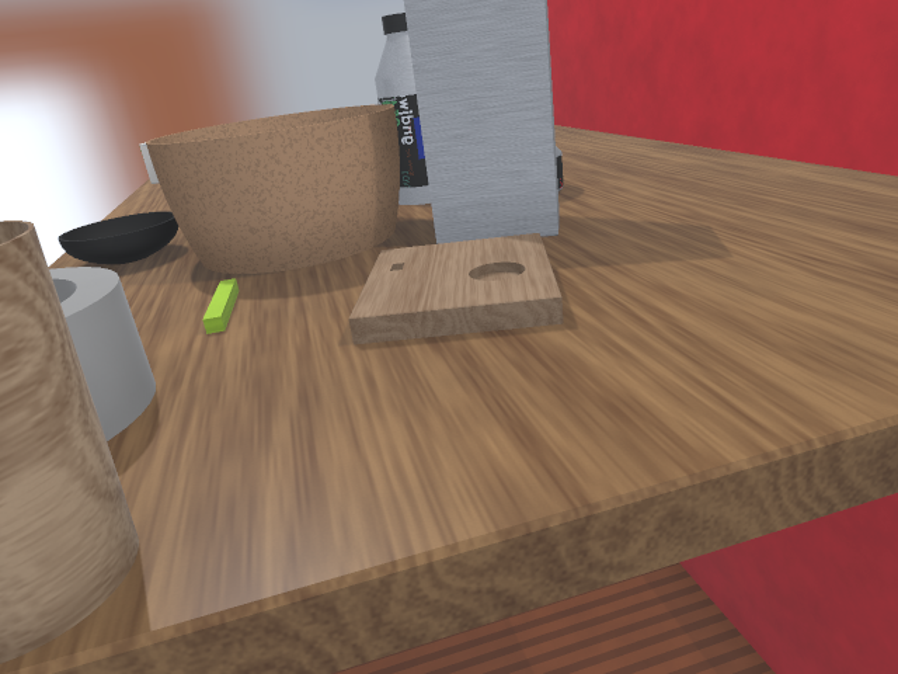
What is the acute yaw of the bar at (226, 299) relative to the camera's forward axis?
8°

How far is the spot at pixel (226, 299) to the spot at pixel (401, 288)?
0.103 m

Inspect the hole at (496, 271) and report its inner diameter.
0.028 m

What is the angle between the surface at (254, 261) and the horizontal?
73°

